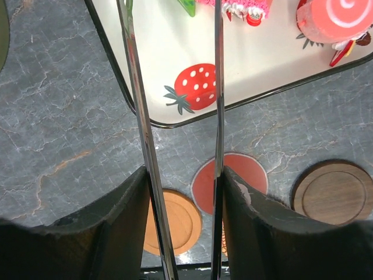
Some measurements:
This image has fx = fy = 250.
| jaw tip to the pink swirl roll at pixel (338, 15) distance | 183 mm |
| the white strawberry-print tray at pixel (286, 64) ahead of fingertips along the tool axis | 135 mm |
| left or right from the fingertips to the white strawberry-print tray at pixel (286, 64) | right |
